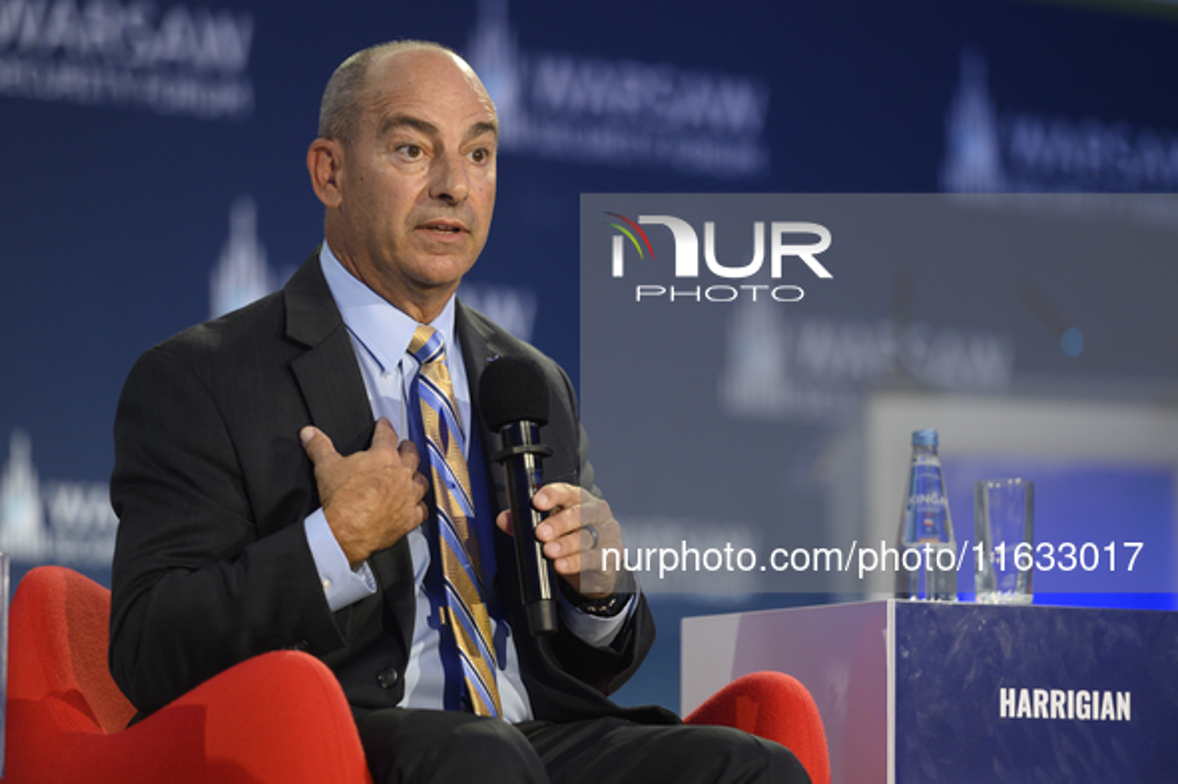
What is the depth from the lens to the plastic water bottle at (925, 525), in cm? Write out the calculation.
Edge pixels: (926, 429), (925, 600)
True size parallel to the image plane: about 20.3 cm
Size in pixels = sqrt((926 - 925)^2 + (600 - 429)^2) = 171 px
Focal length: about 7590 px
Depth = focal length * true size / size in pixels = 7590 * 20.3 / 171 = 901.0 cm
